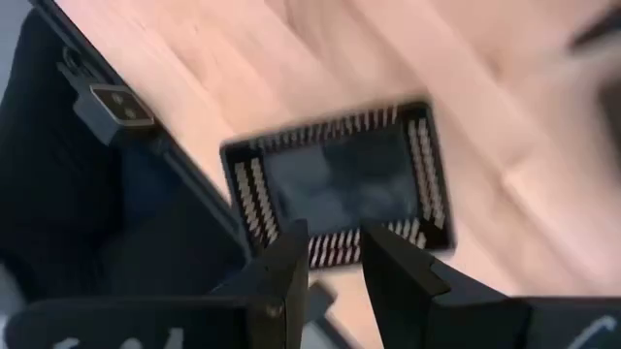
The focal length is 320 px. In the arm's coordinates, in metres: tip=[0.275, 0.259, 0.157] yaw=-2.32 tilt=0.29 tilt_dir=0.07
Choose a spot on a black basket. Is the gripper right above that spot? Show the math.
Black basket: pixel (335, 173)
Spot straight below the gripper: (363, 168)
Error right in the picture ≈ -0.024 m
Error up in the picture ≈ -0.005 m
Picture right, in the arm's axes = (cos(yaw), sin(yaw)) = (cos(-2.32), sin(-2.32)) = (-0.681, -0.732)
Picture up, in the arm's axes = (-sin(yaw), cos(yaw)) = (0.732, -0.681)
Move = error right · picture right + error up · picture up = -0.024 · (-0.681, -0.732) + (-0.005) · (0.732, -0.681) = (0.013, 0.021) m
New position = tip + move = (0.275, 0.259) + (0.013, 0.021) = (0.288, 0.280) m
Distance to move = √(0.013² + 0.021²) = 0.025 m
Lined up (within 0.02 m)? 0.025 ≥ 0.02, so no
